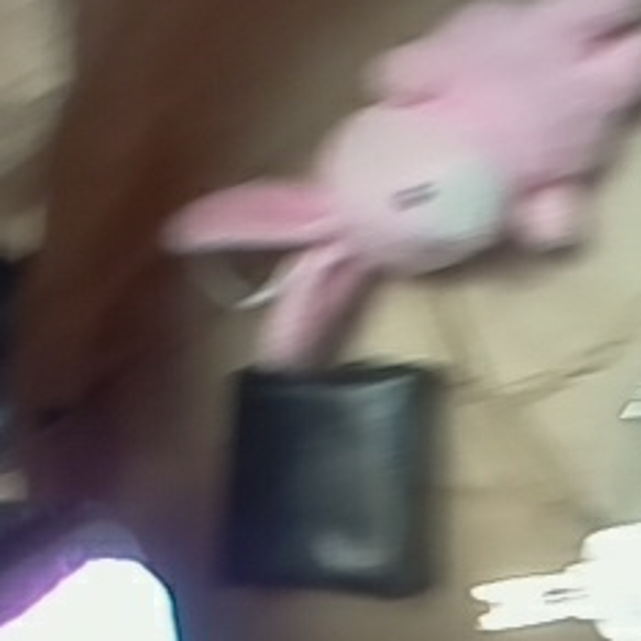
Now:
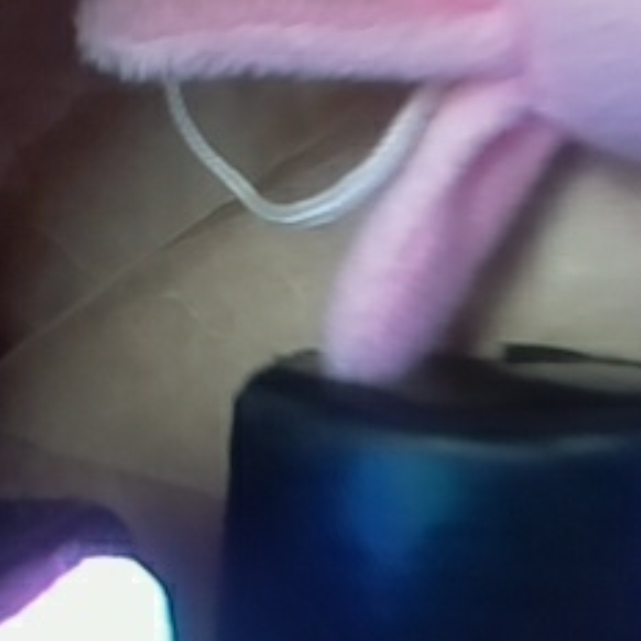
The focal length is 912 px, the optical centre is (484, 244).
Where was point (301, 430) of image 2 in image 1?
[261, 386]
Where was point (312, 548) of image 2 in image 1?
[266, 434]
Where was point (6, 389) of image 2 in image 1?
[121, 400]
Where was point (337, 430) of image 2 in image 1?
[275, 385]
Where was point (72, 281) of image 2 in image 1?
[155, 344]
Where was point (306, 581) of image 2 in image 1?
[264, 448]
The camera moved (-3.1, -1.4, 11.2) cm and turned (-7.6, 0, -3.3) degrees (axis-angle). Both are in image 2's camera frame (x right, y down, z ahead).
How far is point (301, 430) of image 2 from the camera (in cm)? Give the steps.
Same point in image 1: (261, 386)
Lens distortion: small
Corrected for the turn = (261, 386) rotated by (7.6, 0, 3.3) degrees = (259, 251)
Disparity in y = 251 - 430 = -179 px
Pixels from centre = 251 - 244 = 7 px
Depth = (focal length · move down - pixels from centre · move ahead) / disparity = (912 · (-1.4) - 7 · 11.2) / (-179) = (-1276.8 - 78.4) / (-179) = -1355.2 / (-179) = 7.6 cm
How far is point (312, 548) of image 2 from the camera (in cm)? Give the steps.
Same point in image 1: (266, 434)
Lens distortion: small
Corrected for the turn = (266, 434) rotated by (7.6, 0, 3.3) degrees = (263, 298)
Disparity in y = 298 - 548 = -250 px
Pixels from centre = 298 - 244 = 54 px
Depth = (focal length · move down - pixels from centre · move ahead) / disparity = (912 · (-1.4) - 54 · 11.2) / (-250) = (-1276.8 - 604.8) / (-250) = -1881.6 / (-250) = 7.5 cm
